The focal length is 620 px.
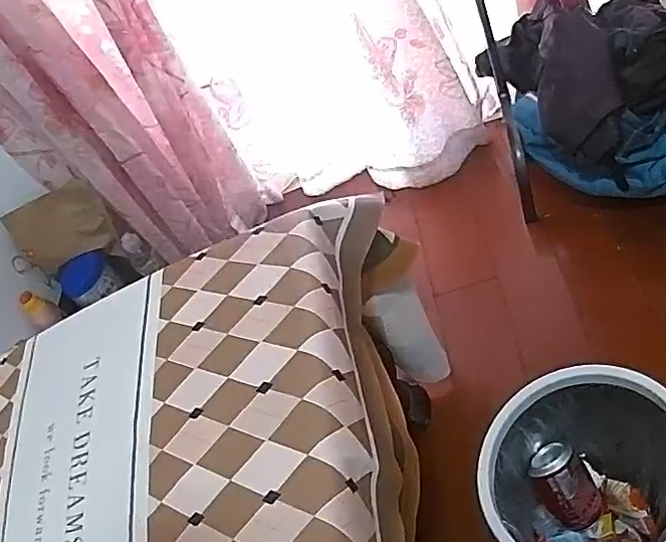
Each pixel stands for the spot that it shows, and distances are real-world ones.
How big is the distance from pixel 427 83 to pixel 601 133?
1.355 feet

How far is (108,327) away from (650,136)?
936 mm

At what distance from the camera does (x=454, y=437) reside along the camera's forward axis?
971 mm

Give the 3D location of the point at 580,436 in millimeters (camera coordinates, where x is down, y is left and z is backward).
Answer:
(200, -316, -727)

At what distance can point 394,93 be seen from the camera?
126.3cm

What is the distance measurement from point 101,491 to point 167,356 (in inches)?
6.82

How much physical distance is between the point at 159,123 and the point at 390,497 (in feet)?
3.14

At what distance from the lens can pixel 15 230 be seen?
4.834ft

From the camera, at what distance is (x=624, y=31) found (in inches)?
38.79

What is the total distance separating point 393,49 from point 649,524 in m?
0.99

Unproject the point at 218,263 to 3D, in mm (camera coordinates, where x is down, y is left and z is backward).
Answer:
(-12, 142, -775)

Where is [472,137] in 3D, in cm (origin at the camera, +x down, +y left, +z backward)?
(-32.3, -31.6, -141.0)

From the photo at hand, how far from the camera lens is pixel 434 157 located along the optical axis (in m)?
1.37

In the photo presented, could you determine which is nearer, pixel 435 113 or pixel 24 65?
pixel 24 65

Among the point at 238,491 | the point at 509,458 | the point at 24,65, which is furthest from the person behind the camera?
the point at 24,65

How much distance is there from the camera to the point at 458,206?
4.339ft

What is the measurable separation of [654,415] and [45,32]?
113.8 centimetres

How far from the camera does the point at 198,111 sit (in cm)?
128.2

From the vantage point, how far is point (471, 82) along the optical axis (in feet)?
4.41

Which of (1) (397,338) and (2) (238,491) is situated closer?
(2) (238,491)

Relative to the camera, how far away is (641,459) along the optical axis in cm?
68.7

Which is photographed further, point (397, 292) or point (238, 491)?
point (397, 292)

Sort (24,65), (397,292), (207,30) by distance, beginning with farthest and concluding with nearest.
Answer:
(207,30), (24,65), (397,292)
